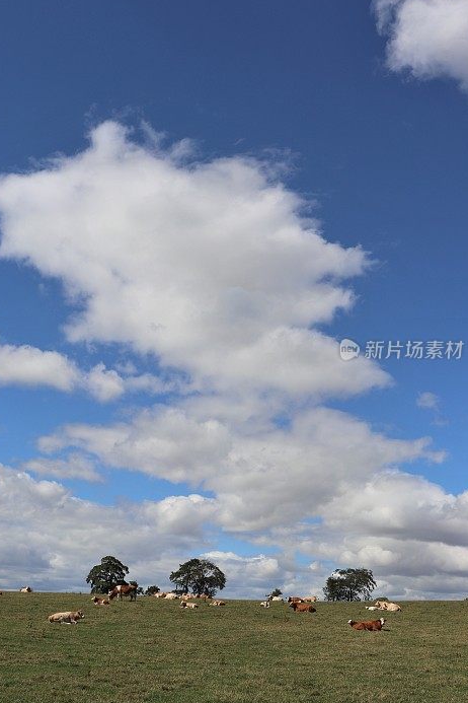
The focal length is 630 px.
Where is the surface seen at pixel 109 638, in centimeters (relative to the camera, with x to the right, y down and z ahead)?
(-670, 1552, 3393)

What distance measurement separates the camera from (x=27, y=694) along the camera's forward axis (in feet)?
67.1

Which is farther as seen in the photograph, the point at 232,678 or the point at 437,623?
the point at 437,623

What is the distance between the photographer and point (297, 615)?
1923 inches

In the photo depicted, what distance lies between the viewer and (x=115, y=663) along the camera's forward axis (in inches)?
1035

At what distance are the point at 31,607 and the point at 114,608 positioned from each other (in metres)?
6.30

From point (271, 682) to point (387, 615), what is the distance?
29.3m

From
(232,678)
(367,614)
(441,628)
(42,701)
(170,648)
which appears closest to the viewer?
(42,701)

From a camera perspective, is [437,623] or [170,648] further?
[437,623]

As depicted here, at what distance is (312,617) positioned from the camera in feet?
156

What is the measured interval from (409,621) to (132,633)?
70.1 ft

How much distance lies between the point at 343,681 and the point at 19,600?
126 ft

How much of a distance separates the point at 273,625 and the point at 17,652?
19.1 metres

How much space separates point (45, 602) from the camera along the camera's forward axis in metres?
52.4

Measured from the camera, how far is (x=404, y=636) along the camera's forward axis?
1484 inches

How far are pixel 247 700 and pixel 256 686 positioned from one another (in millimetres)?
2402

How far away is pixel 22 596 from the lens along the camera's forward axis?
5789 cm

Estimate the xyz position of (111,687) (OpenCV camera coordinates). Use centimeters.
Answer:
(-426, 1172, 2192)

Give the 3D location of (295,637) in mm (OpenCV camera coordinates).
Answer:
(3536, 16548, 36386)

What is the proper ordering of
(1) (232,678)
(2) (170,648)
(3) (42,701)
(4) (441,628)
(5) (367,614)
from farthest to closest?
(5) (367,614), (4) (441,628), (2) (170,648), (1) (232,678), (3) (42,701)

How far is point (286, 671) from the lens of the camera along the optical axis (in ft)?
85.6

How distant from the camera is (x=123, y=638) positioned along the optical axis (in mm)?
34156

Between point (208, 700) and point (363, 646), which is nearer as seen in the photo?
point (208, 700)
